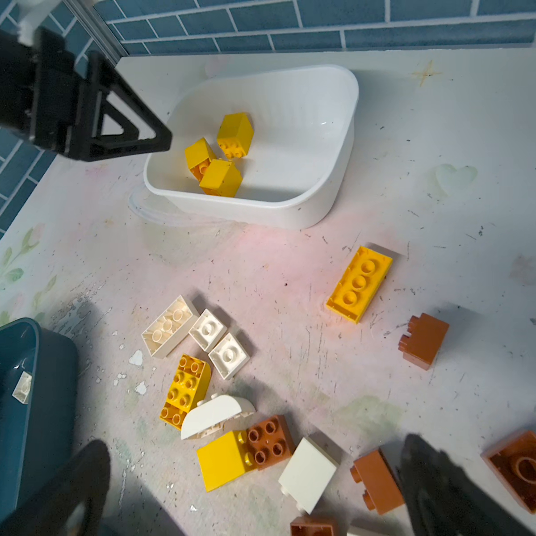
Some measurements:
1. Suppose the yellow lego at (368,269) were carried across to the other side of the gripper. Would the gripper then be to the left of it, as the camera sees it?
no
2. Swinging the camera right or left would put the yellow lego at (368,269) closer to the centre of view. Which is it?
right
